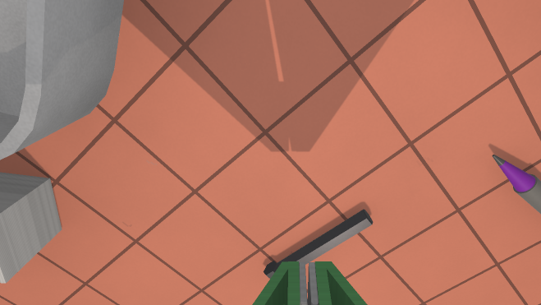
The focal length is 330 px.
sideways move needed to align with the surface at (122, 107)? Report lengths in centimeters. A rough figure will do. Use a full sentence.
Taken left-right from the claw, the surface at (122, 107) is located 6 centimeters to the left.
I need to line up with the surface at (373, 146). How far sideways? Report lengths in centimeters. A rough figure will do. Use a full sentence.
The lateral move that lines the hand up with the surface at (373, 146) is 3 centimeters to the right.
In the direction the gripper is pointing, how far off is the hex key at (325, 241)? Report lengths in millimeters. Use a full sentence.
Only counting the approach direction, the hex key at (325, 241) is forward of the fingertip plane by 42 millimeters.
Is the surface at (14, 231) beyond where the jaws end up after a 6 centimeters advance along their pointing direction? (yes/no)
no
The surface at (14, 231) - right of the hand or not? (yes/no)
no
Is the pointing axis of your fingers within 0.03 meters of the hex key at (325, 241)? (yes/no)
yes
